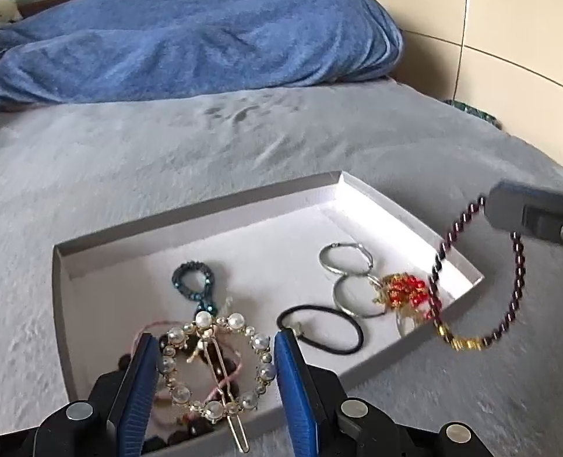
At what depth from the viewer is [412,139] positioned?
0.631m

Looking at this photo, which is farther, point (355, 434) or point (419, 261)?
point (419, 261)

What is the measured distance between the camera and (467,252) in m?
0.345

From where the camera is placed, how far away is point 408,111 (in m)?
0.804

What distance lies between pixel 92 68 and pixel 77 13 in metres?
0.341

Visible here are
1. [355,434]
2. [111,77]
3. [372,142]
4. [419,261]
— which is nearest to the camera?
[355,434]

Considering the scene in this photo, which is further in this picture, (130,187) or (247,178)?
(247,178)

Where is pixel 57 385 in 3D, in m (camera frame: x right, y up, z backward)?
(-0.140, -0.101, -0.181)

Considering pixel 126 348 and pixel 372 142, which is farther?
pixel 372 142

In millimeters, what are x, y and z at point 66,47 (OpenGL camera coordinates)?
(-535, 495, -733)

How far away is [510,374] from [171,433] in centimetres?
24.6

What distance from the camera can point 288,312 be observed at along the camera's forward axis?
25.5 cm

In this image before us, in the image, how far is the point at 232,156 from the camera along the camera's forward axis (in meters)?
0.492

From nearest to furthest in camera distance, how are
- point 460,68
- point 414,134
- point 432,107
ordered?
point 414,134 < point 432,107 < point 460,68

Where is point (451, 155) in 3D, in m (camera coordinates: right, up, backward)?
(0.310, 0.133, -0.586)

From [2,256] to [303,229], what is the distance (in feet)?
0.989

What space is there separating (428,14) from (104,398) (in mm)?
1883

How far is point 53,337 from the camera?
21.1cm

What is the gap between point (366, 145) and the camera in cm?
57.3

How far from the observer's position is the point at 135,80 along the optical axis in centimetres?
79.9

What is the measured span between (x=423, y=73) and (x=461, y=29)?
0.328 metres

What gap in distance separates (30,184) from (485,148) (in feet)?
2.637

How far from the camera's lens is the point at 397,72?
5.631ft
